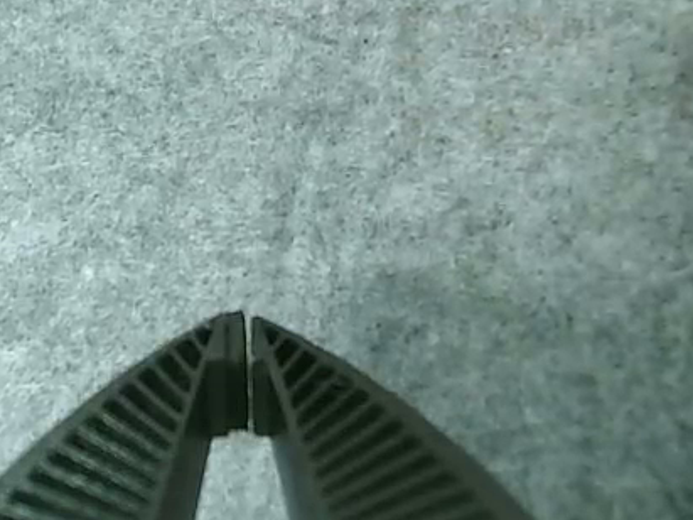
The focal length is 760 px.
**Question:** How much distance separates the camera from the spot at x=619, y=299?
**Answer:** 0.159 m.

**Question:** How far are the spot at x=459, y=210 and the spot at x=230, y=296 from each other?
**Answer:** 0.054 m.

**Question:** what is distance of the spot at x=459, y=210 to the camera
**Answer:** 0.167 m.

